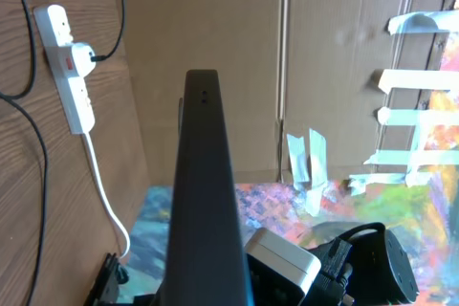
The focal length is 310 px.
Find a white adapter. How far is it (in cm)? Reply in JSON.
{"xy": [68, 54], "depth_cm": 47.8}
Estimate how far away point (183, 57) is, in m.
0.880
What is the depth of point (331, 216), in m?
1.111
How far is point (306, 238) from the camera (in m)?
1.162
